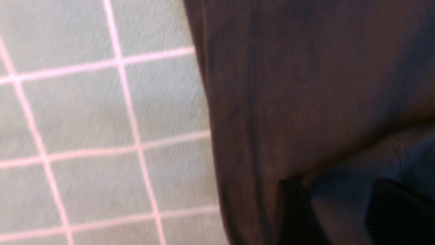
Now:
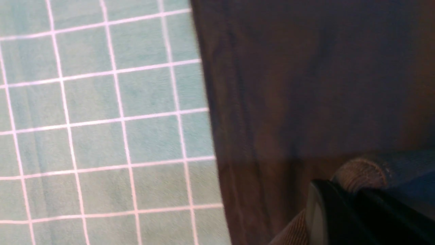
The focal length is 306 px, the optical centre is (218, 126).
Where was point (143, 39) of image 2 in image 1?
out of view
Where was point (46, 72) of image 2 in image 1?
out of view
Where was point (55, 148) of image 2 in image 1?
out of view
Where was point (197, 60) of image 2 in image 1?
out of view
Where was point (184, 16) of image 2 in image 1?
out of view
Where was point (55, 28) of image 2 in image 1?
out of view
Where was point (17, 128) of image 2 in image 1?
out of view
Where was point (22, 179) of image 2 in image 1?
out of view
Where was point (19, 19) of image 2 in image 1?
out of view
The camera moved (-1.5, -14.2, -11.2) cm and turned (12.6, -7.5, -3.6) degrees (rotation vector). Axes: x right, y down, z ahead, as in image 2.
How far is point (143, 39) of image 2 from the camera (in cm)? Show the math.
Match in image 1: out of view, so can't triangulate
Depth by eye ~ 24.3 cm
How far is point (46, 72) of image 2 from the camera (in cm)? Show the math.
Match in image 1: out of view, so can't triangulate
Depth by eye ~ 25.5 cm
